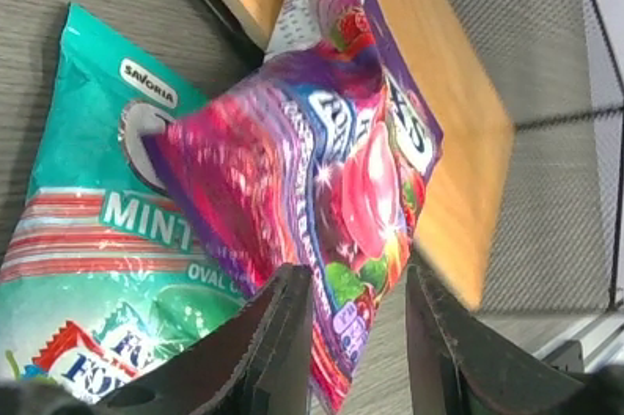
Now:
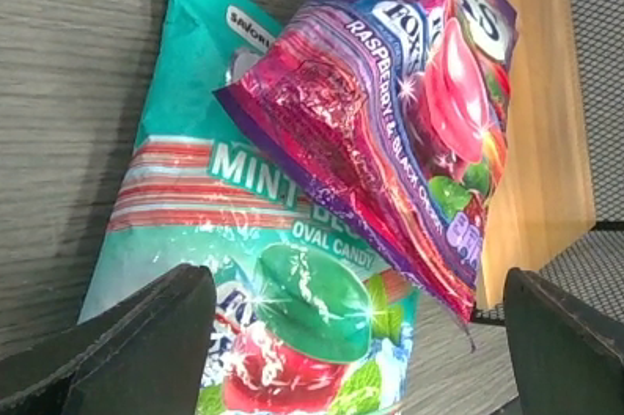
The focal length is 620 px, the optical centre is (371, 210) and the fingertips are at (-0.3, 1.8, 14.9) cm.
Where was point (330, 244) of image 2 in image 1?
[226, 284]
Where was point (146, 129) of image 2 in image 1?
[37, 181]
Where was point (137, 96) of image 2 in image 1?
[28, 149]
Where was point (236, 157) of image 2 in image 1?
[128, 205]
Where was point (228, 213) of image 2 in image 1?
[121, 258]
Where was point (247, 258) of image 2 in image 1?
[142, 301]
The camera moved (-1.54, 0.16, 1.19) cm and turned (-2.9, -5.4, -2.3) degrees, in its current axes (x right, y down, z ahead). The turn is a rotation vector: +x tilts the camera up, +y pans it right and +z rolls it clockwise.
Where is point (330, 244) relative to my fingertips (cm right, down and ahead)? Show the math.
Match in image 1: (226, 284)
Lens distortion: small
With the camera's turn undone = (226, 284) rotated by (2.9, 5.4, 2.3) degrees = (285, 247)
Parallax in x = 285 - 330 = -45 px
Pixels from centre = 285 - 371 = -86 px
Depth = (focal length * move right - pixels from centre * move ahead) / parallax = (620 * (-1.54) - (-86) * 1.19) / (-45) = (-954.8 - (-102.34)) / (-45) = -852.46 / (-45) = 18.9 cm
Right of the camera = (x - centre x) * depth / focal length = (330 - 371) * 18.9 / 620 = -1.2 cm
Down from the camera = (y - centre y) * depth / focal length = (244 - 210) * 18.9 / 620 = 1.0 cm
From the fingertips = (right, down, depth) - fingertips = (-1.2, 1.0, 18.9) - (-0.3, 1.8, 14.9) = (-0.9, -0.8, 4.0) cm
Between the fingers? no
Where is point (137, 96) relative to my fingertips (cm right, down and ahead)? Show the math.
Match in image 1: (28, 149)
Lens distortion: small
With the camera's turn undone = (28, 149) rotated by (2.9, 5.4, 2.3) degrees = (102, 109)
Parallax in x = 102 - 137 = -35 px
Pixels from centre = 102 - 371 = -269 px
Depth = (focal length * move right - pixels from centre * move ahead) / parallax = (620 * (-1.54) - (-269) * 1.19) / (-35) = (-954.8 - (-320.11)) / (-35) = -634.69 / (-35) = 18.1 cm
Right of the camera = (x - centre x) * depth / focal length = (137 - 371) * 18.1 / 620 = -6.8 cm
Down from the camera = (y - centre y) * depth / focal length = (96 - 210) * 18.1 / 620 = -3.3 cm
From the fingertips = (right, down, depth) - fingertips = (-6.8, -3.3, 18.1) - (-0.3, 1.8, 14.9) = (-6.5, -5.1, 3.2) cm
Between the fingers? no
